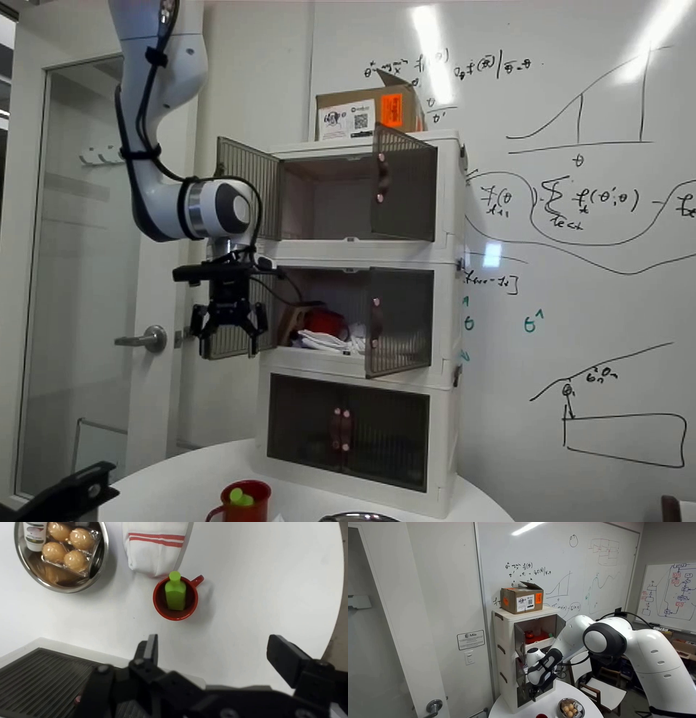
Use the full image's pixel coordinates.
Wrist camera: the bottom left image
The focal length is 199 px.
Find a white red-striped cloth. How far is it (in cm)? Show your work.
Pixel: (155, 554)
Edge pixels: (124, 550), (185, 550)
Size in the image = 185 - 124 = 61 px
True size ~ 13.3 cm
Depth = focal length * true size / size in the image = 199 * 13.3 / 61 = 43.4 cm
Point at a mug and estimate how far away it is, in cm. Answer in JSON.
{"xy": [174, 615], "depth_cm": 42.7}
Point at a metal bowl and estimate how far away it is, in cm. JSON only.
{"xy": [104, 562], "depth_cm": 41.4}
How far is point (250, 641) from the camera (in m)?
0.492
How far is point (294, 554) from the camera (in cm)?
43.3
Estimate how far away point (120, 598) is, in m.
0.494
